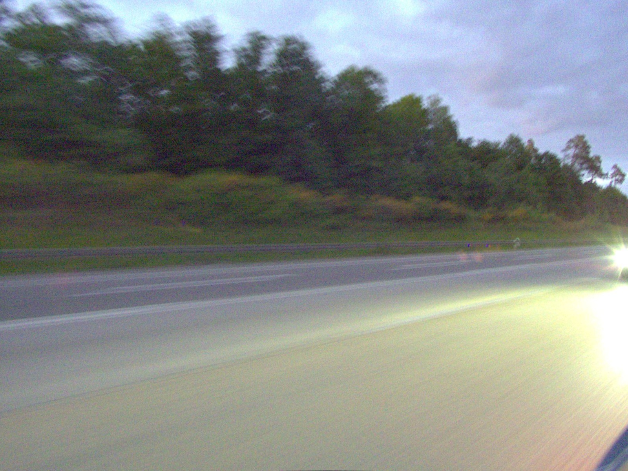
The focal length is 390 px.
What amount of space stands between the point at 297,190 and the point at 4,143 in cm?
2093

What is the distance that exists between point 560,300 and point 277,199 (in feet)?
73.1

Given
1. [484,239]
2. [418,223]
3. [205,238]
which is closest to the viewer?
[205,238]

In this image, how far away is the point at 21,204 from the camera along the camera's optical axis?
20.0 metres

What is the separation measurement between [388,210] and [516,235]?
884 inches

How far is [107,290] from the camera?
10.5 metres

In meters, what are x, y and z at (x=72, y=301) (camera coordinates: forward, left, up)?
(8.70, 5.24, -1.38)

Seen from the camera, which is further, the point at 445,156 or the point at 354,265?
the point at 445,156

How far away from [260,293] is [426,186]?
147ft

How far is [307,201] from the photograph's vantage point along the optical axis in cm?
3054

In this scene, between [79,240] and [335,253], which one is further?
[335,253]

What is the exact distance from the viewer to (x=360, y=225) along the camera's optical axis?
32995mm

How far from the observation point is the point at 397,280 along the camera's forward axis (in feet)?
40.4

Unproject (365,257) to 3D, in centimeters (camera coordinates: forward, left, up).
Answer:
(2439, -324, -134)

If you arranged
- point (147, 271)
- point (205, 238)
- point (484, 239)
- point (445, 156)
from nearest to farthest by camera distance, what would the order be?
point (147, 271), point (205, 238), point (484, 239), point (445, 156)

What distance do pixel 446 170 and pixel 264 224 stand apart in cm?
3648

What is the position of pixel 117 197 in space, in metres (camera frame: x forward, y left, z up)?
(22.20, 10.97, 2.06)

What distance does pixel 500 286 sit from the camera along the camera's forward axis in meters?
10.7

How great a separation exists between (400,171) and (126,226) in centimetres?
3632

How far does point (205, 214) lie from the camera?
24402 mm

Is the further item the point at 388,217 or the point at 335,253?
the point at 388,217

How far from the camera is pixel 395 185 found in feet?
161

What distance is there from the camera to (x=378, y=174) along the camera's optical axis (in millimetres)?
53983
